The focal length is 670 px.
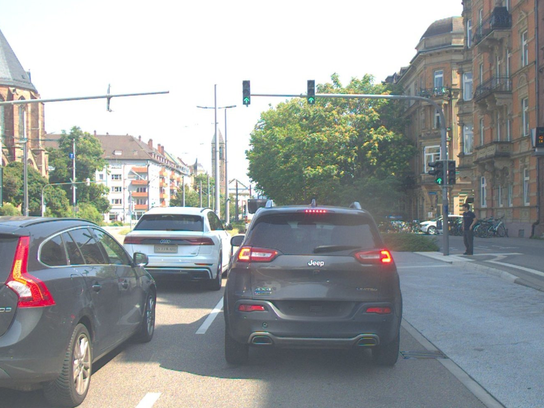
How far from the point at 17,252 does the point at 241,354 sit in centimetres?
231

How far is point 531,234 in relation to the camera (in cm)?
3496

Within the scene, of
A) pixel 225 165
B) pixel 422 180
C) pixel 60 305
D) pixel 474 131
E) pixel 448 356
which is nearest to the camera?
pixel 60 305

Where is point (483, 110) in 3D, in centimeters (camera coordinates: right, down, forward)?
(1351, -569, 4228)

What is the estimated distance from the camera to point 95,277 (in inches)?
225

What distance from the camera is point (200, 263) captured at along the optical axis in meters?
13.0

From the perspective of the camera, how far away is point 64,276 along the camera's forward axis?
15.9 feet

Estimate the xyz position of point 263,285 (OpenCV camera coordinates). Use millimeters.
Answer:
(-79, 734, 6305)

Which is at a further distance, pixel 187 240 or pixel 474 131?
pixel 474 131

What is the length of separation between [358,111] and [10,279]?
216 ft

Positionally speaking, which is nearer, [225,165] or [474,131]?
[474,131]

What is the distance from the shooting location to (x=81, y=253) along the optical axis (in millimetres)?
5834

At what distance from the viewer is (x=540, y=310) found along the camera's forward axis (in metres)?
10.1

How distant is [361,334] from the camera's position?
6.24 m

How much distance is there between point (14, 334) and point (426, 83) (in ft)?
200

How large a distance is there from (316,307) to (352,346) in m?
0.52

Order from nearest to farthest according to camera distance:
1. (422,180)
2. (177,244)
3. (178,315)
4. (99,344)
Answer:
(99,344)
(178,315)
(177,244)
(422,180)

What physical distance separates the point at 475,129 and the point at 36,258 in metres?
44.2

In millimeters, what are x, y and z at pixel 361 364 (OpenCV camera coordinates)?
(864, 1473, 6367)

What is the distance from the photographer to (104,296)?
6.00 meters

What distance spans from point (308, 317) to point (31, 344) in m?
2.57

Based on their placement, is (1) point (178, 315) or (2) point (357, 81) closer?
(1) point (178, 315)

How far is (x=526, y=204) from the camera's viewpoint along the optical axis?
36.2 meters
